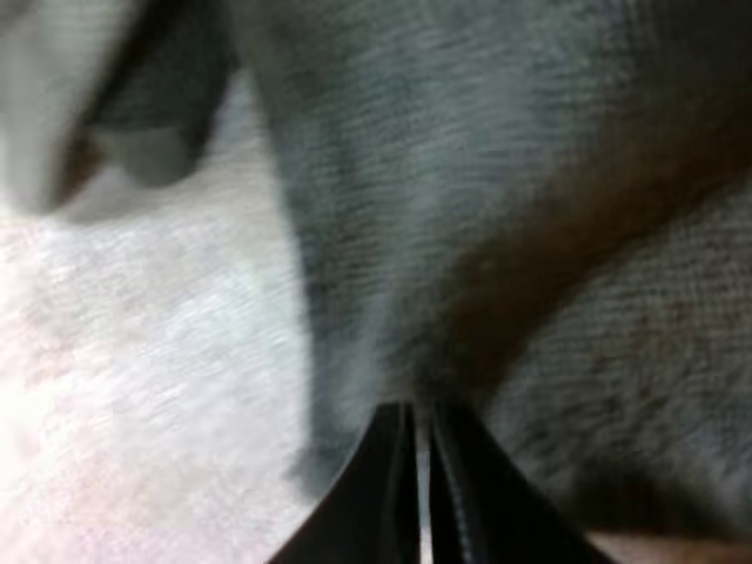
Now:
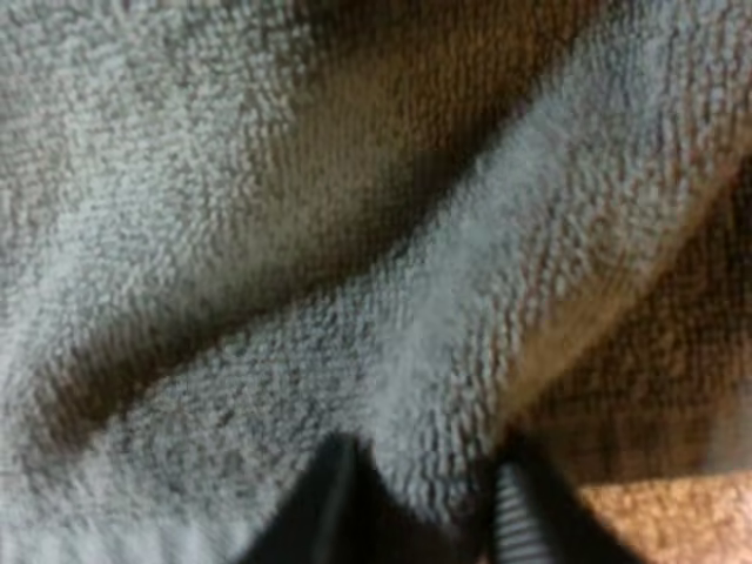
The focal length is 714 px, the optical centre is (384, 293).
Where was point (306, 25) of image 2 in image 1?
out of view
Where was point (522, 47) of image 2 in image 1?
out of view
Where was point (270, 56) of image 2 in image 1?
out of view
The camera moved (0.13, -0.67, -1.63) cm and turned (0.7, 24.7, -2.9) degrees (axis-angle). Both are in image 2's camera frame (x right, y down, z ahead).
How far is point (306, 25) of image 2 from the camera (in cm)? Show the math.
In image 1: out of view, so can't triangulate
Depth: about 12.0 cm
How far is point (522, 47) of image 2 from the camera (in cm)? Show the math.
In image 1: out of view, so can't triangulate
Depth: about 12.4 cm
